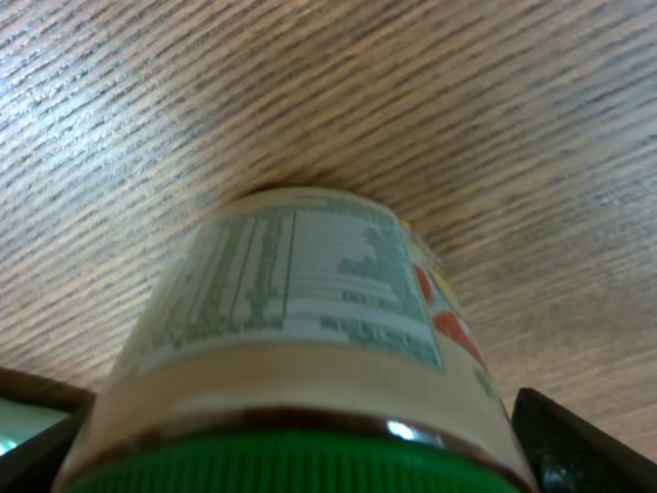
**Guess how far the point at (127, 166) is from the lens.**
It's about 9.7 cm away.

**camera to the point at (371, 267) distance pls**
Roughly 7.2 cm.

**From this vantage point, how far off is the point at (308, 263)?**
Somewhere near 6.9 cm.

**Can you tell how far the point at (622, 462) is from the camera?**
Roughly 6.2 cm from the viewpoint.

